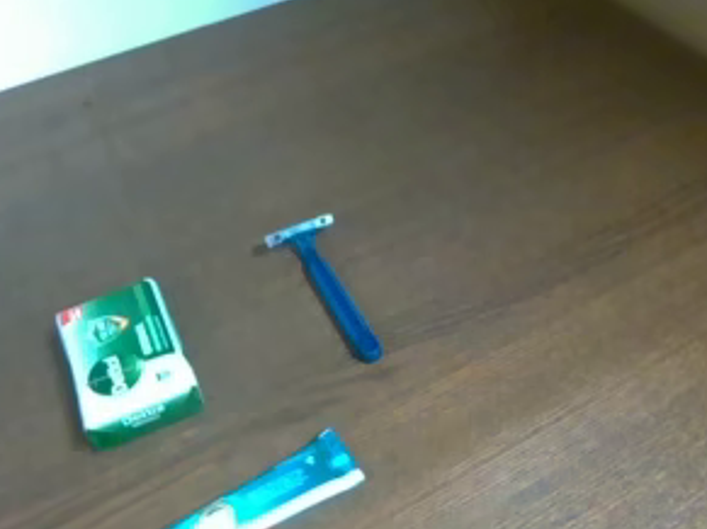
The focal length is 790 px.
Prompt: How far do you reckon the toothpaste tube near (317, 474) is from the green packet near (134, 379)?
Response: ~10.8 centimeters.

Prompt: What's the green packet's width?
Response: ~5.6 centimeters.

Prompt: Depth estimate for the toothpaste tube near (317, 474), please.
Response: ~38.4 centimeters.

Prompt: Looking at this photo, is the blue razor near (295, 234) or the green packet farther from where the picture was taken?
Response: The blue razor.

